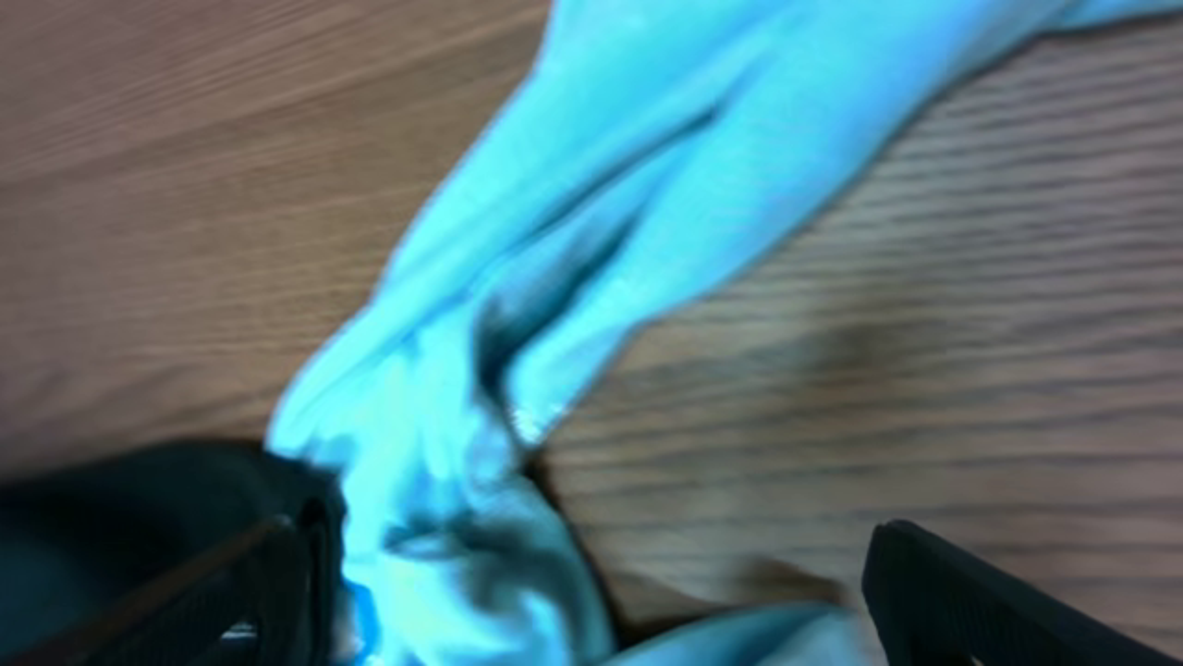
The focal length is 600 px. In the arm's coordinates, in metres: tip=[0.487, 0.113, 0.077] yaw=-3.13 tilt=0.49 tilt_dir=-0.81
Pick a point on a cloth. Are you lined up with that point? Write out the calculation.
Cloth: pixel (699, 111)
Where the gripper would land: (687, 431)
Offset right in the image ≈ 0.002 m
Offset up in the image ≈ 0.089 m
Image right, in the arm's axes = (cos(yaw), sin(yaw)) = (cos(-3.13), sin(-3.13)) = (-1.000, -0.012)
Image up, in the arm's axes = (-sin(yaw), cos(yaw)) = (0.012, -1.000)
Move = offset right × image right + offset up × image up = 0.002 × (-1.000, -0.012) + 0.089 × (0.012, -1.000) = (-0.001, -0.089) m
New position = tip + move = (0.487, 0.113) + (-0.001, -0.089) = (0.486, 0.024) m
Distance to move = √((-0.001)² + (-0.089)²) = 0.089 m
Lined up (within 0.02 m)? 0.089 ≥ 0.02, so no
